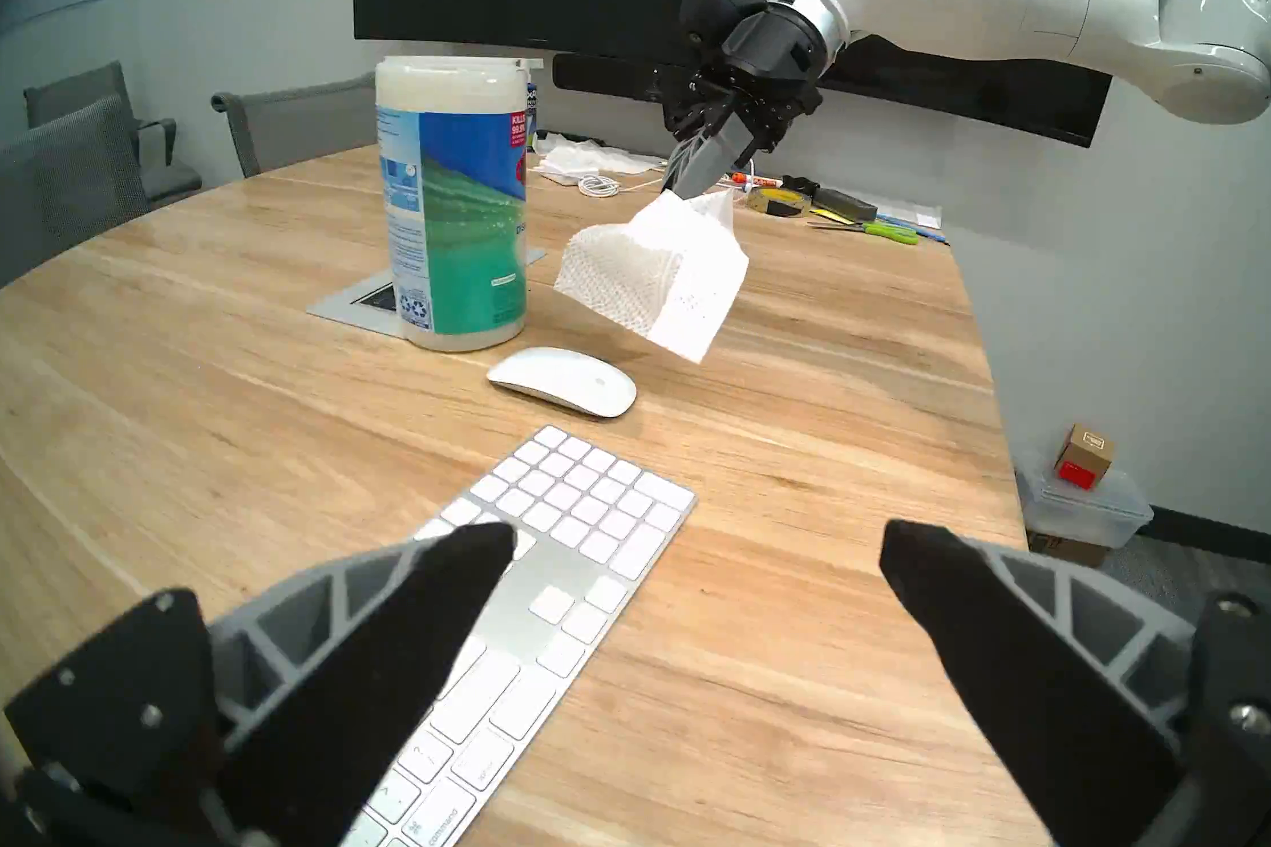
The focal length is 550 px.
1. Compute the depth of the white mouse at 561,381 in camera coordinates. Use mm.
399
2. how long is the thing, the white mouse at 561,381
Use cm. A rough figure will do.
11
